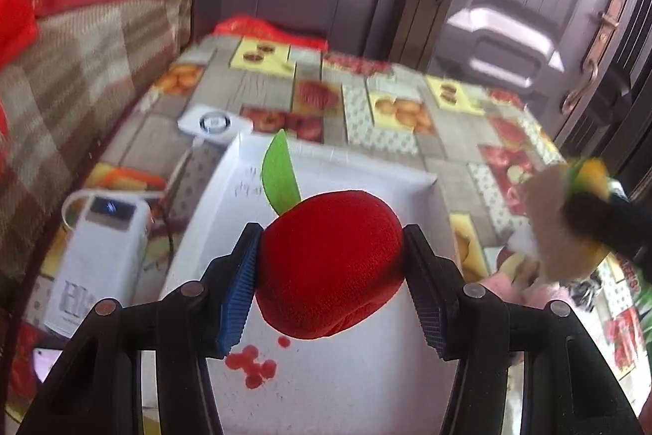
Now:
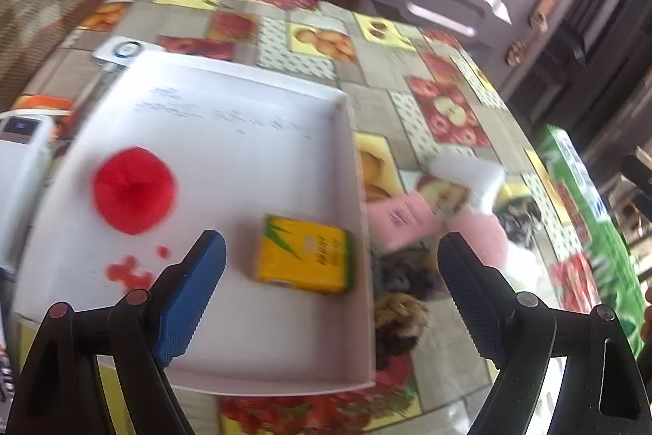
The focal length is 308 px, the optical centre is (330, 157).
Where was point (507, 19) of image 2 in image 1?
[562, 68]
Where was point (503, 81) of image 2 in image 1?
[558, 129]
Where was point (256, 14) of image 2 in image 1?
[336, 82]
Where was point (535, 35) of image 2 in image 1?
[587, 82]
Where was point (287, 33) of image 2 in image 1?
[368, 104]
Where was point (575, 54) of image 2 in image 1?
[622, 92]
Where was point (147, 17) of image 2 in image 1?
[226, 82]
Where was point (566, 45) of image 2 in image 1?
[613, 84]
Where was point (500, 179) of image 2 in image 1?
hidden
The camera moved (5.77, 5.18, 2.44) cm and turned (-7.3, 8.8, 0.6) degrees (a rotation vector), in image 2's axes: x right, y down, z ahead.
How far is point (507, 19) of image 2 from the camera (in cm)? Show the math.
In image 1: (562, 68)
Lens distortion: too large to triangulate
Depth ≈ 88.6 cm
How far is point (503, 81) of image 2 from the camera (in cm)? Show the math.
In image 1: (558, 129)
Lens distortion: too large to triangulate
Depth ≈ 108.9 cm
